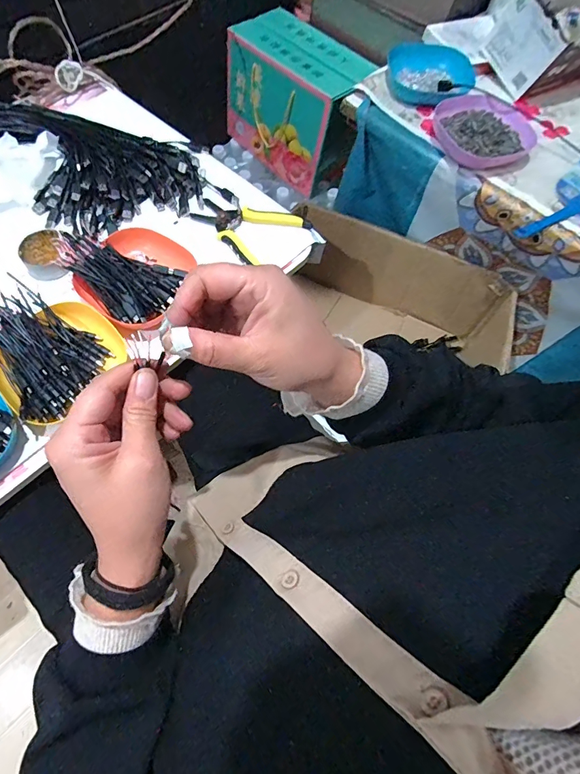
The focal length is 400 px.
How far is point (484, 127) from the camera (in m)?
0.61
